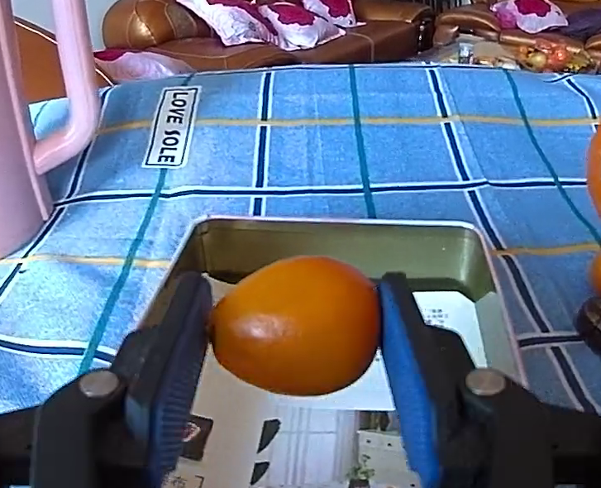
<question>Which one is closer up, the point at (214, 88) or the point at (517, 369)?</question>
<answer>point at (517, 369)</answer>
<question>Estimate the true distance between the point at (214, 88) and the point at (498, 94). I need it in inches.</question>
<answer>10.3</answer>
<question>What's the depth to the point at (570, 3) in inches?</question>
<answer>118.1</answer>
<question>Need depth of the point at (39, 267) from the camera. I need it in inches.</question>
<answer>11.5</answer>
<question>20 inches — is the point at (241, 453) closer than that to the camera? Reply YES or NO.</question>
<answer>YES</answer>
